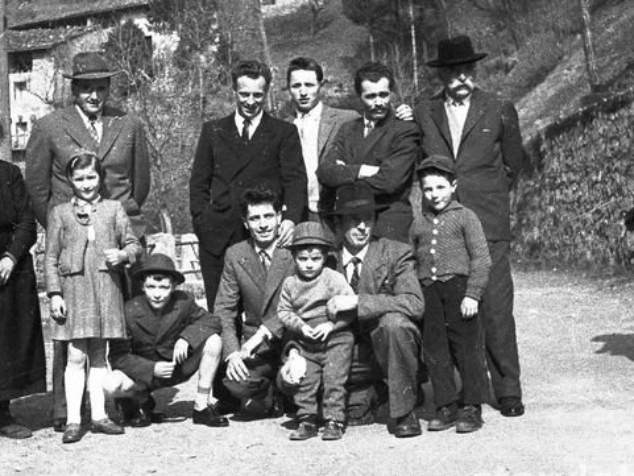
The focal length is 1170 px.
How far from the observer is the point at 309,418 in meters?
6.20

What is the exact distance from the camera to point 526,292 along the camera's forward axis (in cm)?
1376

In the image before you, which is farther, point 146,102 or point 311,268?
point 146,102

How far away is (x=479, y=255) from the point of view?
633 cm

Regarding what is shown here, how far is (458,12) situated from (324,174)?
46.7 m

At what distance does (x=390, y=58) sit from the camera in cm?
4857

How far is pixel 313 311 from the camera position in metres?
6.33

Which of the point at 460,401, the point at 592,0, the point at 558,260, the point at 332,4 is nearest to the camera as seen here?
the point at 460,401

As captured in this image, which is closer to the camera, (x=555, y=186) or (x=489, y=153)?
(x=489, y=153)

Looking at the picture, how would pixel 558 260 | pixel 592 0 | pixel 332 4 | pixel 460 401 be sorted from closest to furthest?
pixel 460 401 → pixel 558 260 → pixel 592 0 → pixel 332 4

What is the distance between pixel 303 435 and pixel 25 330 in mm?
1755

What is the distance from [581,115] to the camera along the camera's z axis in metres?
16.5

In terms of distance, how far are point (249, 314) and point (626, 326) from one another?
447 centimetres

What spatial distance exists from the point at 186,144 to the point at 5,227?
2839cm

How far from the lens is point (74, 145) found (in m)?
6.83

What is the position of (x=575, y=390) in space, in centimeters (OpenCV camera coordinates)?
(158, 93, 719)

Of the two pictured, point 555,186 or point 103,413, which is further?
point 555,186

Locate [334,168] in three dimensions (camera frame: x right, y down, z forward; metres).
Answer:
(0.10, -0.40, 6.71)

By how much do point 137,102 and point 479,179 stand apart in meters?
29.8

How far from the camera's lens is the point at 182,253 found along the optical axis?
20.3 metres

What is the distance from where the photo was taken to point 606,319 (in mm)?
10578

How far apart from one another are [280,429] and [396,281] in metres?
1.03

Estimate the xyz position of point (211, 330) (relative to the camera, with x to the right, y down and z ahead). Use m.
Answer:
(-0.60, 0.52, 6.66)
